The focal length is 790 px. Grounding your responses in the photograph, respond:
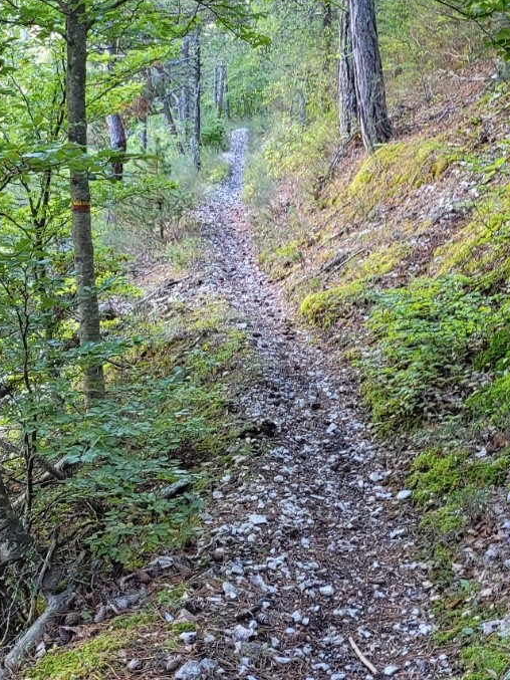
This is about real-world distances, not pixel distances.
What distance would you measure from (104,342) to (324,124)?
1394 centimetres

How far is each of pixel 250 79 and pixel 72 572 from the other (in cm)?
3390

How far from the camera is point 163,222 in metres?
19.5

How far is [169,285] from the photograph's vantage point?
1592cm

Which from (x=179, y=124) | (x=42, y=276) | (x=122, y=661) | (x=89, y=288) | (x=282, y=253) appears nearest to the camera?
(x=122, y=661)

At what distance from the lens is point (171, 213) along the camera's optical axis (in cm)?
1966

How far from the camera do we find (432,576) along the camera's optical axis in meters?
5.40

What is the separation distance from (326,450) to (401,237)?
16.9 feet

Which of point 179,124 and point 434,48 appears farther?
point 179,124

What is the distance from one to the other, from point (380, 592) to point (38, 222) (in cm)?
359

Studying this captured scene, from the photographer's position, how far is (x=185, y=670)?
439 centimetres

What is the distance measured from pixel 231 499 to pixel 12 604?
196 cm

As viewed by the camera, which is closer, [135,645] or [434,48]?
[135,645]

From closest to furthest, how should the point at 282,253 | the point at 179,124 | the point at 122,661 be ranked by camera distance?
the point at 122,661 < the point at 282,253 < the point at 179,124

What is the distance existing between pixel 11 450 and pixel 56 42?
164 inches

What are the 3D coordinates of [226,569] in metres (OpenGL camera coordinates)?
(-0.21, -1.66, -5.57)

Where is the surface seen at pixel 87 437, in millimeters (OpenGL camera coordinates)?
(-1118, -665, -5225)

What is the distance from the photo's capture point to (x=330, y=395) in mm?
8891

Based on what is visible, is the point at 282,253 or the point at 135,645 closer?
the point at 135,645

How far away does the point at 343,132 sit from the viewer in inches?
684

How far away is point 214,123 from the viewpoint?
3895 centimetres

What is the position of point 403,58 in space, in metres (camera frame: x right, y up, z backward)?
(3.17, 5.94, -18.02)

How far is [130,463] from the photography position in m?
5.38
